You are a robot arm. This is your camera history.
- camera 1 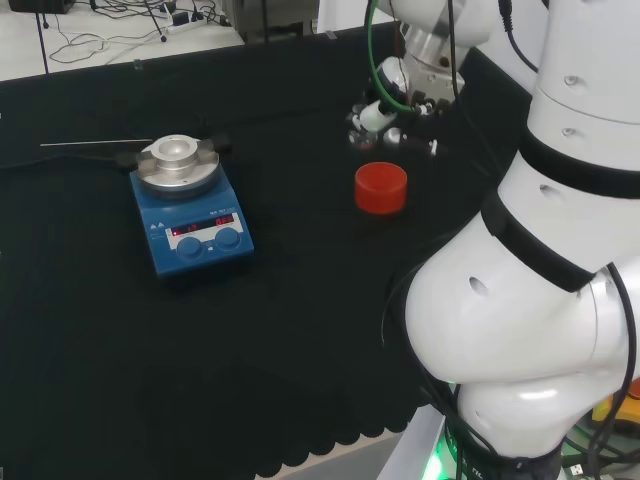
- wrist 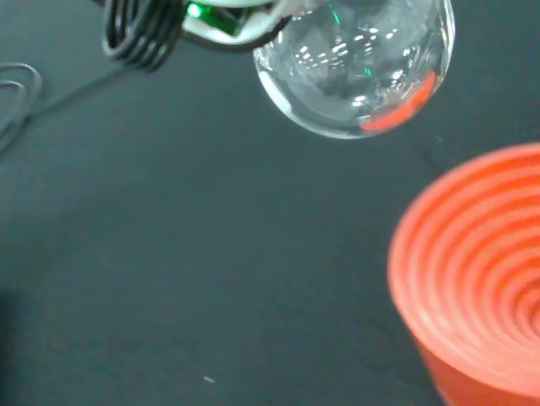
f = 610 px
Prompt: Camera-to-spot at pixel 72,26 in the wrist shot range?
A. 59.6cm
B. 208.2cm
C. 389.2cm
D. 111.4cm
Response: A.

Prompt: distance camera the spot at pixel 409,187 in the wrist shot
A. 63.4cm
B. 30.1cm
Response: B.

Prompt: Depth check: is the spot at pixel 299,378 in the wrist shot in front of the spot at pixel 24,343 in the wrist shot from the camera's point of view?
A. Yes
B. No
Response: A.

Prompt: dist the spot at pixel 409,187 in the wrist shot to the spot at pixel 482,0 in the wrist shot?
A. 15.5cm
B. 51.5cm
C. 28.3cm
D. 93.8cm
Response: A.

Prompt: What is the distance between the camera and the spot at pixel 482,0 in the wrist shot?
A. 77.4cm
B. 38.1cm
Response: B.

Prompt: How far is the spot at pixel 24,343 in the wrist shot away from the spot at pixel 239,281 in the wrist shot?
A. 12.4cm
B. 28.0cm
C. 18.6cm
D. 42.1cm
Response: A.

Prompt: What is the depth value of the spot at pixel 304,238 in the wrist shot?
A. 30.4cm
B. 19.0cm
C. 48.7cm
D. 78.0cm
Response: A.

